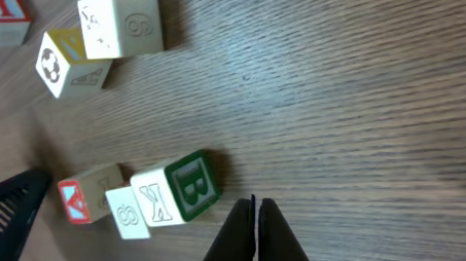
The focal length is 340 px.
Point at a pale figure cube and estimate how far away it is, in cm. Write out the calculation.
Location: (120, 19)
Edges: (83, 30), (159, 19)
Span in the image = √((159 − 83)² + (30 − 19)²) = 77 px
Physical span ≈ 3.8 cm
Depth = focal length × physical span ÷ span in the image = 340 × 3.8 ÷ 77 = 16.8 cm
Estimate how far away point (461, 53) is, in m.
0.109
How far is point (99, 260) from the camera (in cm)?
27.9
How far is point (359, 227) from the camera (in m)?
0.141
